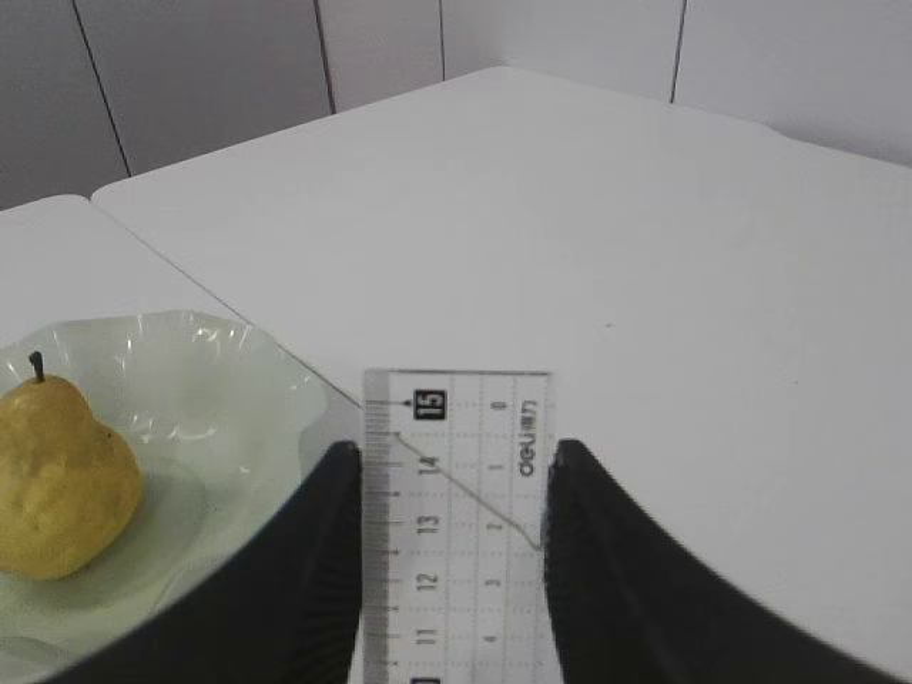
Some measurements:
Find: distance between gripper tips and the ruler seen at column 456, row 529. 0.011 m
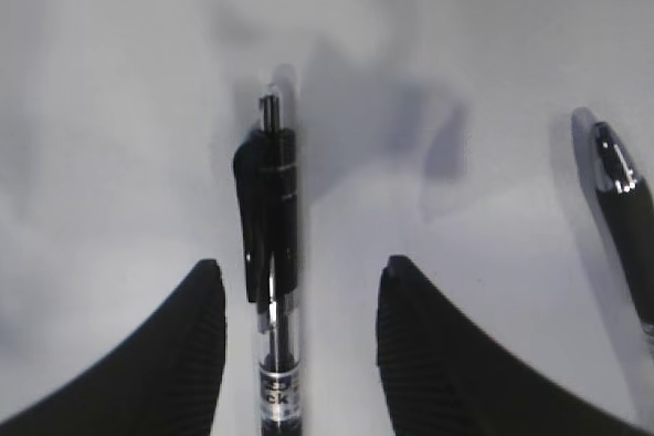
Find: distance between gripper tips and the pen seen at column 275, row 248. 0.019 m
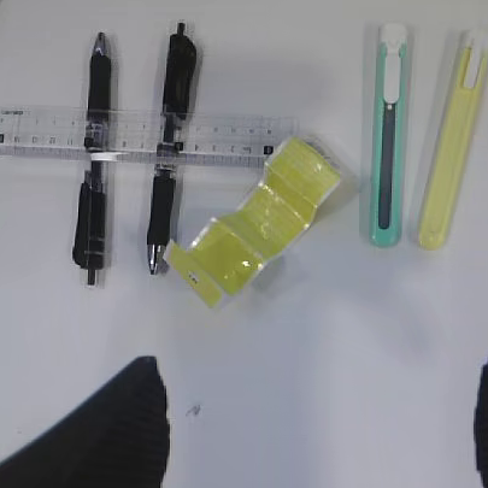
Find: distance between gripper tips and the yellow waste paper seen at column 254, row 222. 0.217 m
